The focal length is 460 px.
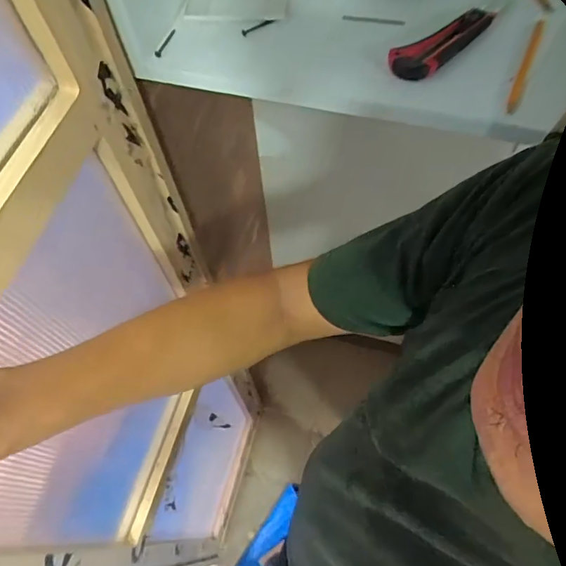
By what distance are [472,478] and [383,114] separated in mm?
353

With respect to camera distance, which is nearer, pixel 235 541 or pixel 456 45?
pixel 456 45

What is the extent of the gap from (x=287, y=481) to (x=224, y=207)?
3.724ft

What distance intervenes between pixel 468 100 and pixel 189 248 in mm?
472

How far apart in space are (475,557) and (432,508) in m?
0.041

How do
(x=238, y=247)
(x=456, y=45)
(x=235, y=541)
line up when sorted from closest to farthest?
(x=456, y=45), (x=238, y=247), (x=235, y=541)

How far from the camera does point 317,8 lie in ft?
1.667

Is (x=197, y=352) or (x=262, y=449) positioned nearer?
(x=197, y=352)

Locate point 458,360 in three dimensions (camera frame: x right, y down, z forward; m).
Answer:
(0.100, 0.044, 0.265)

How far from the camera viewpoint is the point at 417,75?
45.0 centimetres

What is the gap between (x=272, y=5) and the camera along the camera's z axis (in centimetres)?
49.8

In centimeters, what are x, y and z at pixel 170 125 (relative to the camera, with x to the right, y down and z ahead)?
(-16.1, -22.7, 66.6)

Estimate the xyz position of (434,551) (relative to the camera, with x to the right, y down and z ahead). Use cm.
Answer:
(7.7, 13.6, 23.4)

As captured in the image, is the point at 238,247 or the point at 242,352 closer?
the point at 242,352

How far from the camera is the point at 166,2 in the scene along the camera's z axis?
857mm

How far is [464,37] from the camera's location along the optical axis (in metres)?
0.469

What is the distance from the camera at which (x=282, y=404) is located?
1712mm

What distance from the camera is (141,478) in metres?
0.864

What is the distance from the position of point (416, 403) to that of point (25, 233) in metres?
0.365

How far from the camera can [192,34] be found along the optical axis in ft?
1.635

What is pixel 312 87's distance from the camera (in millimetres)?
467

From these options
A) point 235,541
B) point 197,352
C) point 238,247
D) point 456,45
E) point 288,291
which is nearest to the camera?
point 197,352

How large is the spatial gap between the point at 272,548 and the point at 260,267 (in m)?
0.813
